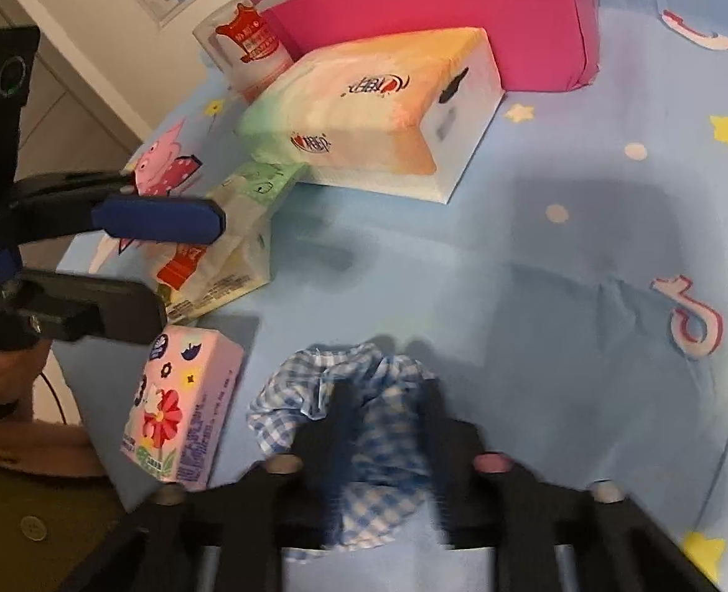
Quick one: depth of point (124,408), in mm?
211 millimeters

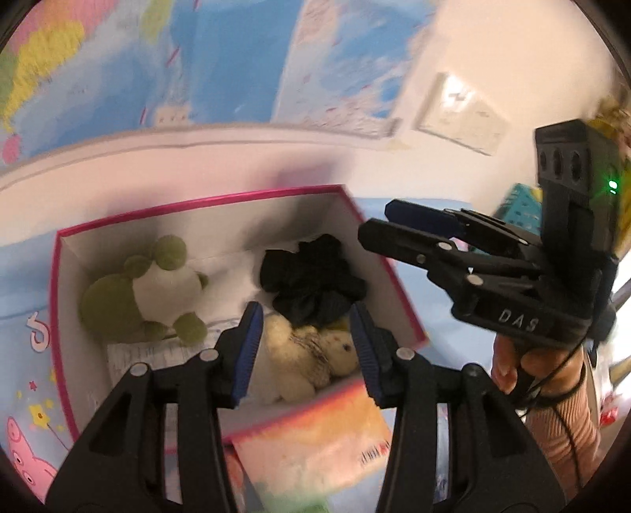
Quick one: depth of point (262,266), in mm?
261 millimeters

